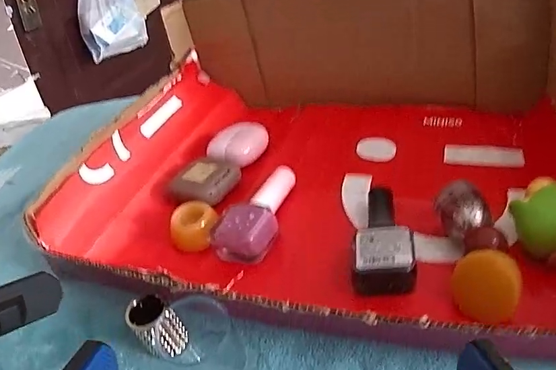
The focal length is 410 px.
Suppose the studded silver cylinder seen at (155,324) and the orange ball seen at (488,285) trade spots. Would the studded silver cylinder seen at (155,324) then be the one farther right in the image?
Yes
If you slide a sheet of paper up over the printed photo from its bottom edge, which of the green toy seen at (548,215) or the orange ball gets hidden first?
The orange ball
To reach the studded silver cylinder seen at (155,324) starting at the green toy, which would be the wrong way to move in the image, right or left?
Right
If we want the green toy and the pink polish bottle seen at (245,233) less likely to touch, which way should the green toy be nudged sideways in the picture, left or right?
Right
If a vertical crop line were drawn between the pink polish bottle seen at (245,233) and the orange ball, which side, right or left, should you keep to retain the orange ball?
Right
